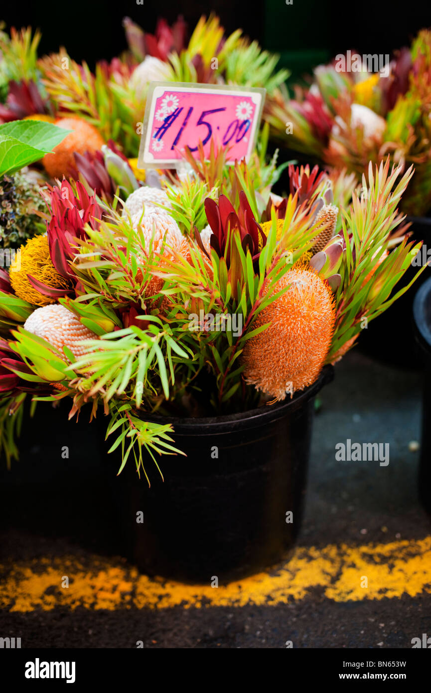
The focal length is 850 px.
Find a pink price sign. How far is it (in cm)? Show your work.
Pixel: (199, 122)
Edges: (143, 131), (261, 109)
Apparent size = sqrt((261 - 143)^2 + (131 - 109)^2) = 120 px
Real size: about 14.0 cm
Depth = focal length * real size / apparent size = 850 * 14.0 / 120 = 99.2 cm
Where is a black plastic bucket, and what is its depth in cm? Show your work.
Pixel: (222, 493)
Edges: (133, 562), (331, 379)
Apparent size = sqrt((331 - 133)^2 + (562 - 379)^2) = 270 px
Real size: about 31.8 cm
Depth = focal length * real size / apparent size = 850 * 31.8 / 270 = 100.1 cm
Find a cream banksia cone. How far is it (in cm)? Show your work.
Pixel: (292, 335)
Edges: (268, 394), (317, 274)
Apparent size = sqrt((317 - 268)^2 + (394 - 274)^2) = 130 px
Real size: about 13.0 cm
Depth = focal length * real size / apparent size = 850 * 13.0 / 130 = 85.0 cm
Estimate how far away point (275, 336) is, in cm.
85.0
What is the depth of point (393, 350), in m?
1.478
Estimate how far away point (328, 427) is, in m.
1.343
